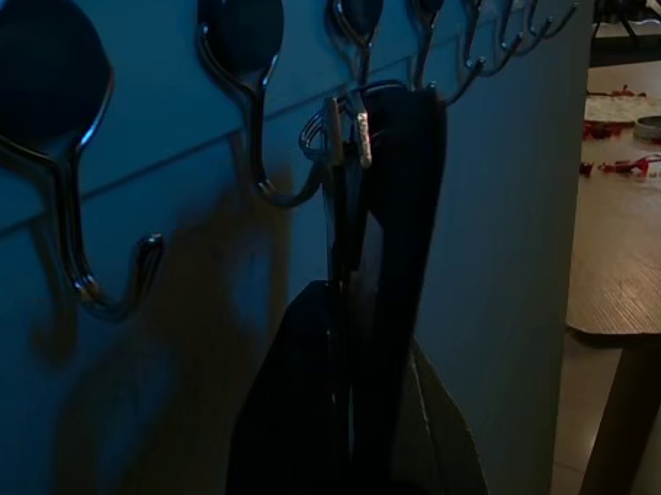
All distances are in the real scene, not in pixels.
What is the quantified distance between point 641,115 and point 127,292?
107.7cm

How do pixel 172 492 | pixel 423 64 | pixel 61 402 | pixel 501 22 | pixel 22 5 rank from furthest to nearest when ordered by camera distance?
pixel 501 22 → pixel 423 64 → pixel 172 492 → pixel 61 402 → pixel 22 5

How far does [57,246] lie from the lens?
83 mm

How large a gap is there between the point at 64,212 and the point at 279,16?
2.15 inches

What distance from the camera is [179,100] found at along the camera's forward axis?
96mm

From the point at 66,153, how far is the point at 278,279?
68 mm

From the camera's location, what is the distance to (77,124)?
3.00 inches

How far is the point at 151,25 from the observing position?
0.288 ft

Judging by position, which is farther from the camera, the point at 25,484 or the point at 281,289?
the point at 281,289

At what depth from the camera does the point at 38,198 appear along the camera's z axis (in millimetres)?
78

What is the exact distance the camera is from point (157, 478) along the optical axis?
0.372 feet

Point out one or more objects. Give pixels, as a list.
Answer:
- small silver key ring [336,134]

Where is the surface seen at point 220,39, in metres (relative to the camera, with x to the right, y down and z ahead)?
(-0.019, -0.036, 0.098)

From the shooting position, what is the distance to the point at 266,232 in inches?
5.07

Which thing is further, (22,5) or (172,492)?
(172,492)

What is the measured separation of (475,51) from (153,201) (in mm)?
163

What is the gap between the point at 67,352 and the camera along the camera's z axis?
89 millimetres

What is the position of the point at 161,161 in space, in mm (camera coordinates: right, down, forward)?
(-28, -14, 96)
